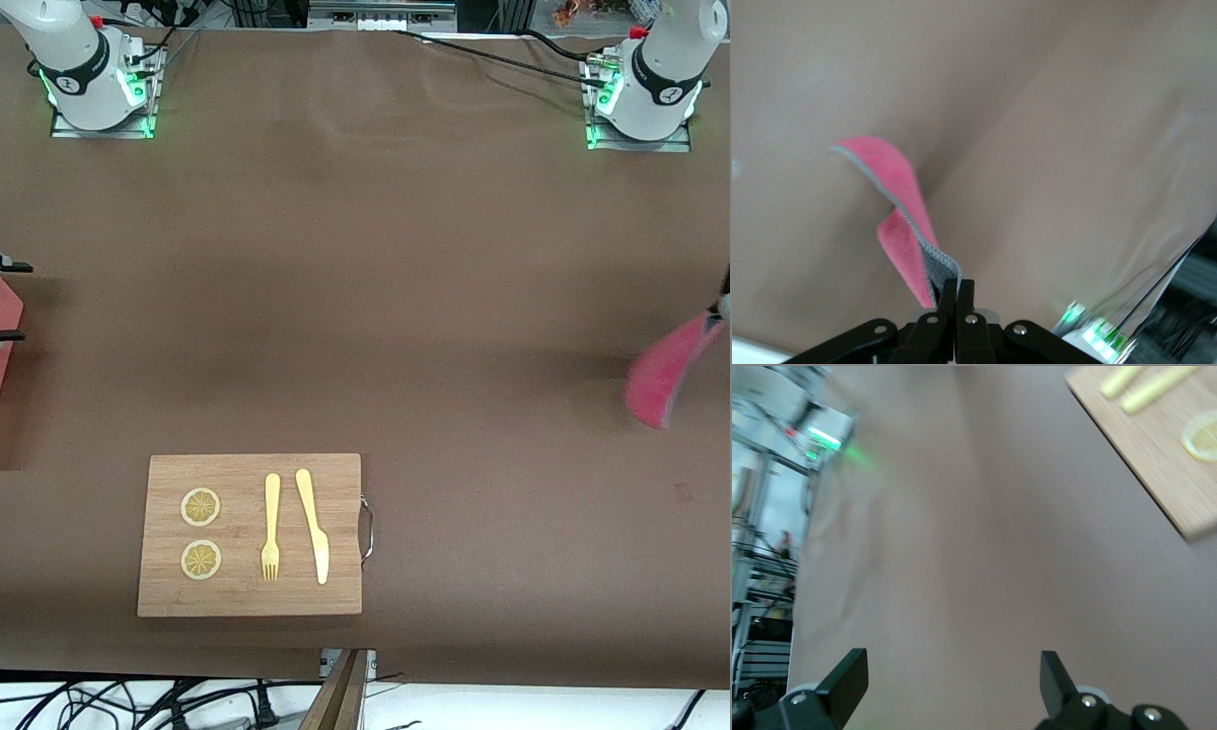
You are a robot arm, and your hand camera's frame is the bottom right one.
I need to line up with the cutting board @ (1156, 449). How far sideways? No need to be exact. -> 24 cm right
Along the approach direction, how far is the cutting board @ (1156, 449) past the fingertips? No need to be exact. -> 22 cm
